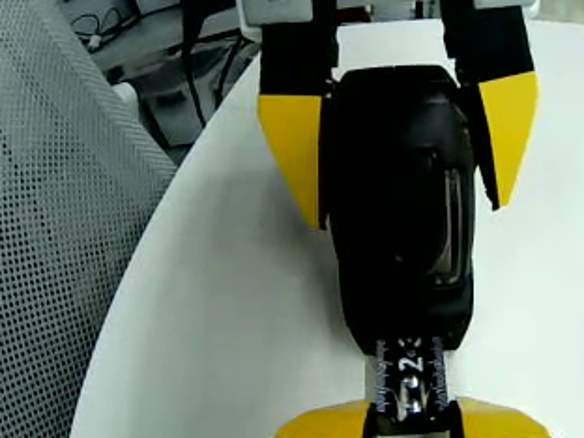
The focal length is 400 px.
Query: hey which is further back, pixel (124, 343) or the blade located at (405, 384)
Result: Pixel (124, 343)
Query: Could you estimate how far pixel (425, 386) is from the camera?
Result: 0.115 meters
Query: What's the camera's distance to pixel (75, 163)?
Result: 0.216 meters
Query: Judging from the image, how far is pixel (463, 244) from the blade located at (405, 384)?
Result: 0.050 meters
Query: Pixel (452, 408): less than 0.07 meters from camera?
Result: No
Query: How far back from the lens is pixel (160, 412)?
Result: 0.145 meters
